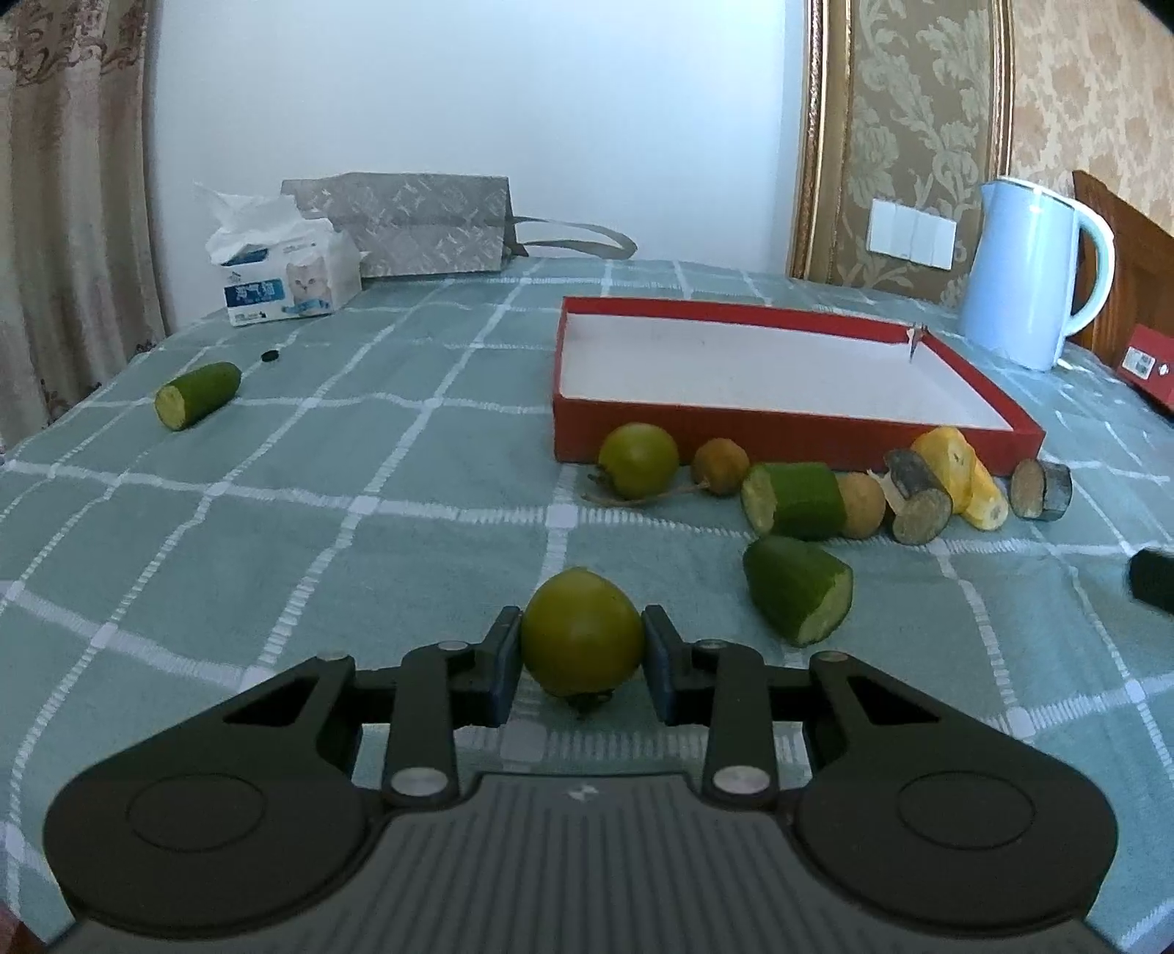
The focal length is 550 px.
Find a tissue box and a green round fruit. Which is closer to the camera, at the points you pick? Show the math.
Tissue box: at (307, 276), depth ≈ 46.2 cm
Green round fruit: at (580, 627), depth ≈ 13.0 cm
Compare the depths: 13.0 < 46.2
Answer: green round fruit
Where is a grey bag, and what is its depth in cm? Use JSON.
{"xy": [417, 223], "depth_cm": 56.7}
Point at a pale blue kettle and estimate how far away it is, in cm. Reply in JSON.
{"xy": [1017, 303], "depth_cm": 48.0}
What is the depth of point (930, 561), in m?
0.214
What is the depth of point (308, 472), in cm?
25.6
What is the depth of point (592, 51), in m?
0.667
